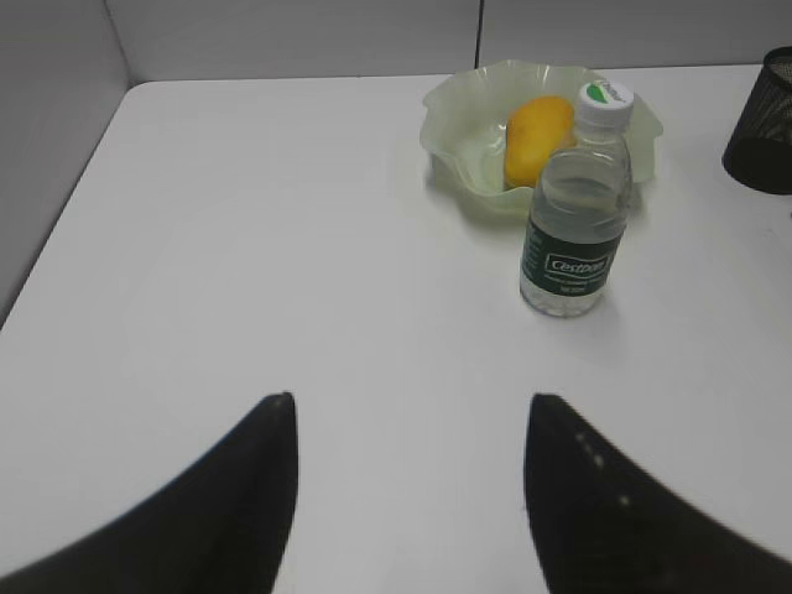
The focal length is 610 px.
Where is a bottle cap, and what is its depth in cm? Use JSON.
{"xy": [603, 105], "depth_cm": 34.1}
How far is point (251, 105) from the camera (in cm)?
66.3
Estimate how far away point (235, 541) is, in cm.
8.3
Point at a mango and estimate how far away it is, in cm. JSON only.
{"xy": [540, 126], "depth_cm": 53.3}
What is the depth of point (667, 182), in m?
0.56
